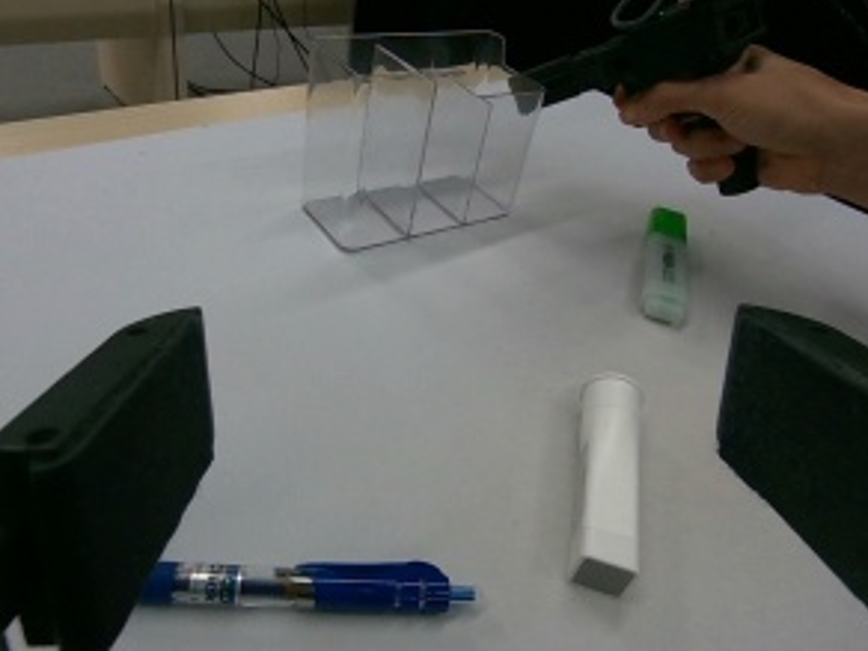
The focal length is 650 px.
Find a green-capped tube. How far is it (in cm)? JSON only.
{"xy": [667, 263], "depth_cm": 38.1}
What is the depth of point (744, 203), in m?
0.498
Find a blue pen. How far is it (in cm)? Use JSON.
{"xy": [307, 590], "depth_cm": 19.9}
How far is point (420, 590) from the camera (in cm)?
20.3
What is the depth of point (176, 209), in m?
0.372
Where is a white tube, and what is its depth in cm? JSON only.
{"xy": [607, 480], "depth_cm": 23.5}
